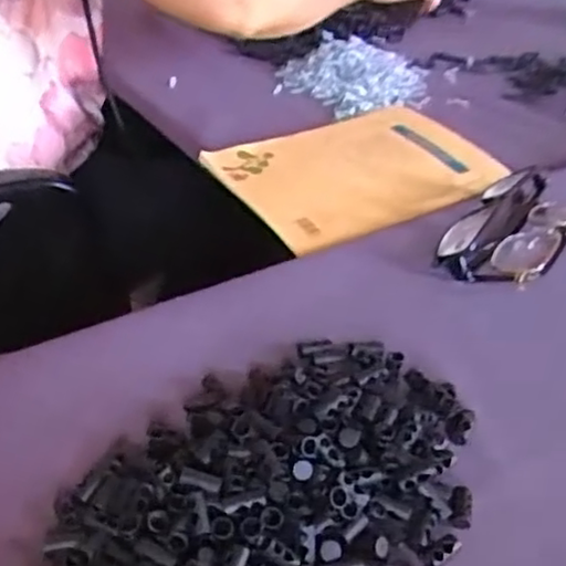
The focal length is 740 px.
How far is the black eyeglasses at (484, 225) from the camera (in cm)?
50.3
